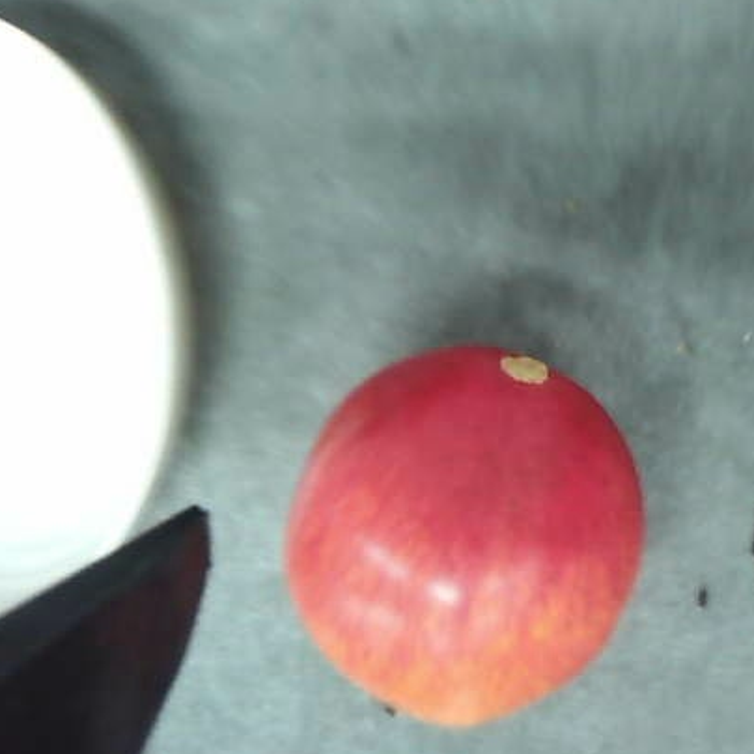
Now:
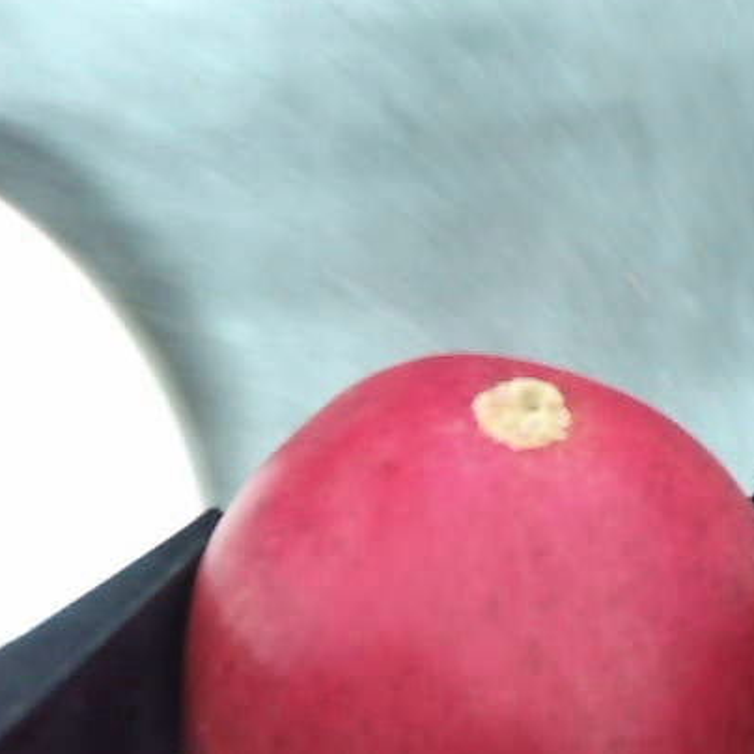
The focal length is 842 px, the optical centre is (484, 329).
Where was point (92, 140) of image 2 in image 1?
[161, 39]
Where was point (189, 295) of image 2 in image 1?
[213, 175]
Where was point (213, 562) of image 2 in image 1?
on the gripper
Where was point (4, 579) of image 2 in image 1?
[29, 393]
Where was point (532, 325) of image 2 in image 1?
[481, 234]
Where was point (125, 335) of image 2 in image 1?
[151, 189]
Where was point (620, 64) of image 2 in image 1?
[584, 18]
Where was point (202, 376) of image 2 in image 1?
[212, 244]
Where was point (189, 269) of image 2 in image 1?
[217, 154]
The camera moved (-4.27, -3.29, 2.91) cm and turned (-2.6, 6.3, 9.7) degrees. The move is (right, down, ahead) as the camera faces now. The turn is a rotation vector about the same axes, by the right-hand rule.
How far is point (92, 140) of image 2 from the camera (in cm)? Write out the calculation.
Match in image 1: (161, 39)
Lens distortion: small
Without the rotation = (161, 39) rotated by (2.6, -6.3, -9.7) degrees = (-8, 50)
Shift in x = -8 - 92 = -100 px
Pixels from centre = -8 - 484 = -492 px
Depth = (focal length * move right - pixels from centre * move ahead) / shift = (842 * (-4.27) - (-492) * 2.91) / (-100) = (-3595.34 - (-1431.72)) / (-100) = -2163.62 / (-100) = 21.6 cm
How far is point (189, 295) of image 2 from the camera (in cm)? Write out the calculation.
Match in image 1: (213, 175)
Lens distortion: small
Without the rotation = (213, 175) rotated by (2.6, -6.3, -9.7) degrees = (77, 186)
Shift in x = 77 - 189 = -112 px
Pixels from centre = 77 - 484 = -407 px
Depth = (focal length * move right - pixels from centre * move ahead) / shift = (842 * (-4.27) - (-407) * 2.91) / (-112) = (-3595.34 - (-1184.37)) / (-112) = -2410.97 / (-112) = 21.5 cm
